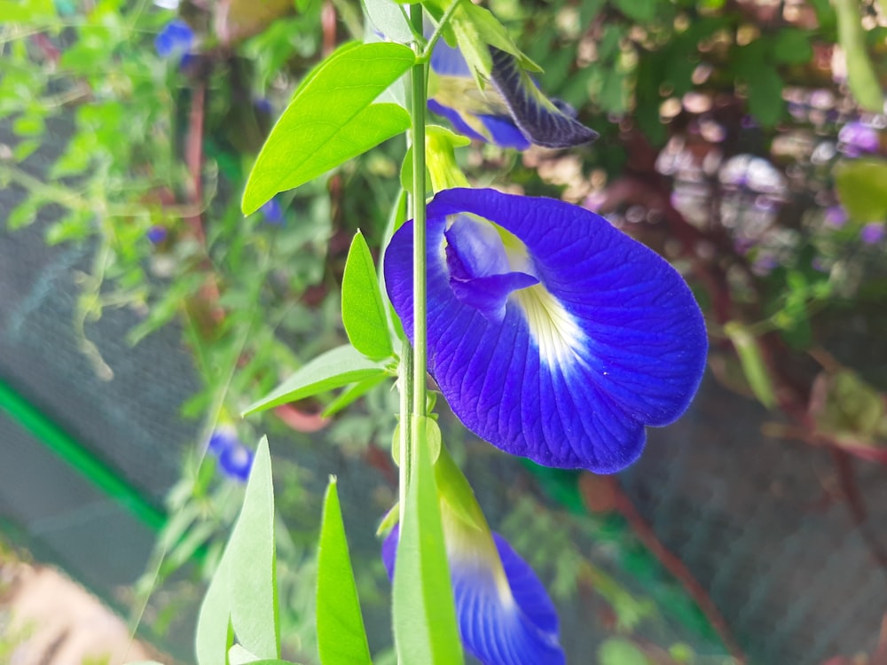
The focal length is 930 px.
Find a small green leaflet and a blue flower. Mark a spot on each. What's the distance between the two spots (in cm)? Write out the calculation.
Small green leaflet: at (330, 119), depth ≈ 12.0 cm
Blue flower: at (550, 327), depth ≈ 12.8 cm
Difference across the image ≈ 4.0 cm
Depth difference = 12.8 − 12.0 = 0.8 cm
Total distance = √(difference across the image² + depth difference²) = √(4.0² + 0.8²) = 4.1 cm
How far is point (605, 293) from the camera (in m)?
0.119
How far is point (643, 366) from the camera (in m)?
0.120
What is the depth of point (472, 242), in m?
0.126
